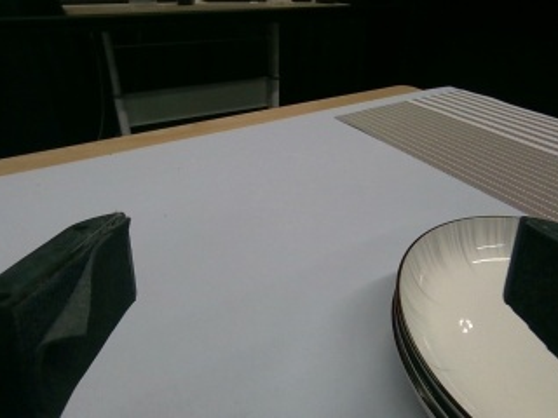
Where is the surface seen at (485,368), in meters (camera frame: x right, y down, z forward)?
(0.113, 0.087, 0.205)

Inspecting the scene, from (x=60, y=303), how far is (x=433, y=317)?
0.690ft

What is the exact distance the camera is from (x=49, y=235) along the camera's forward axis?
1.014 ft

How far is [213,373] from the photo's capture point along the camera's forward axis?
0.682 ft

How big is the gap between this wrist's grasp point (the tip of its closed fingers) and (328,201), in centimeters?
25.1

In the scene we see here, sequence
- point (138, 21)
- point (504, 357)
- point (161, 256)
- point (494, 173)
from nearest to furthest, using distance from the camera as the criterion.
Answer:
point (504, 357) → point (161, 256) → point (494, 173) → point (138, 21)

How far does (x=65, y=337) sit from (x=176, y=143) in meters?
0.428

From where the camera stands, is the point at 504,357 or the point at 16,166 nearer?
the point at 504,357

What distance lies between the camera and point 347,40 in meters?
1.759

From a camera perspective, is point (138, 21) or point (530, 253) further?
point (138, 21)

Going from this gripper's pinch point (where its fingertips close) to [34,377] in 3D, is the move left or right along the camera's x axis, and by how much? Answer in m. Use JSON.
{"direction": "left", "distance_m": 0.046}

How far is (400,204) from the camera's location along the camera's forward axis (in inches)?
14.04

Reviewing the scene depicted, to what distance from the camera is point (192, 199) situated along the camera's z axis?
360 mm

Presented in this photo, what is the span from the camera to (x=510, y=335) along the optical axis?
224mm

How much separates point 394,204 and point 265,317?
0.180 metres

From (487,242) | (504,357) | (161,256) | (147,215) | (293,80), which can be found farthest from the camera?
(293,80)

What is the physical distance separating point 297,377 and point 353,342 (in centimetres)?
4.2

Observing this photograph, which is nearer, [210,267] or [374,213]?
[210,267]

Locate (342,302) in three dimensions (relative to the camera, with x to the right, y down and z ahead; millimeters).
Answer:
(43, 63, 255)

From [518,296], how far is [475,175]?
35.9cm

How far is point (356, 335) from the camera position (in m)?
0.231

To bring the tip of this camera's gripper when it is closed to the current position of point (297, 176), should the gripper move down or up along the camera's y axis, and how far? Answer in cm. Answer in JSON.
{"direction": "up", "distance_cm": 4.2}

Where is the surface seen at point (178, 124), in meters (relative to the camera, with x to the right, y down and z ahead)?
(-0.467, -0.394, 1.767)

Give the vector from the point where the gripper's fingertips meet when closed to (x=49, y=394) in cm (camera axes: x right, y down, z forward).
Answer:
(-4.6, 2.1, -5.5)

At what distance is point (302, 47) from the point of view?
1.867m

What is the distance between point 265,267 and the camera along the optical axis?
282 mm

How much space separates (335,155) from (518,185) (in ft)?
0.637
